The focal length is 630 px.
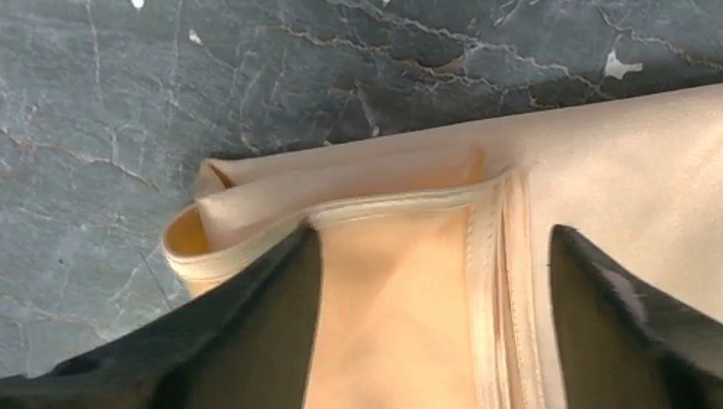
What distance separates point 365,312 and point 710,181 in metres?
0.102

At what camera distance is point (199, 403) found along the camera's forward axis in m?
0.079

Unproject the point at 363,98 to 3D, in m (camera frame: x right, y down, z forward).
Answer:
(0.001, -0.027, 0.159)

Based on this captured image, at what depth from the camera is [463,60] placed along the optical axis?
6.11 inches

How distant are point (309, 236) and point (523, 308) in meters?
0.077

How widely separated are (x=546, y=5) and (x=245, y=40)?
0.239 feet

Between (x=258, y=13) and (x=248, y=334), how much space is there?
8.0cm

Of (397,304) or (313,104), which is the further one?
(397,304)

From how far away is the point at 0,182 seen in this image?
16.5 centimetres

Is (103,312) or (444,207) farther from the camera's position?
(103,312)

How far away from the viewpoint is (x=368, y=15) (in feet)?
0.486

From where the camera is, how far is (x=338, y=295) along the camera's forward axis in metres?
0.175

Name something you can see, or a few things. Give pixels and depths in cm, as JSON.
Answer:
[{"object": "napkin", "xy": [675, 179], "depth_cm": 16.1}]

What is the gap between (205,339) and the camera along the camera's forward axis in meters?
0.089

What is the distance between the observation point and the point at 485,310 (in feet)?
0.600

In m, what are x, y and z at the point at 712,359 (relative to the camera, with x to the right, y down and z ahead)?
(0.042, 0.019, 0.071)

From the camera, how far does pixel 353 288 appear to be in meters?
0.174
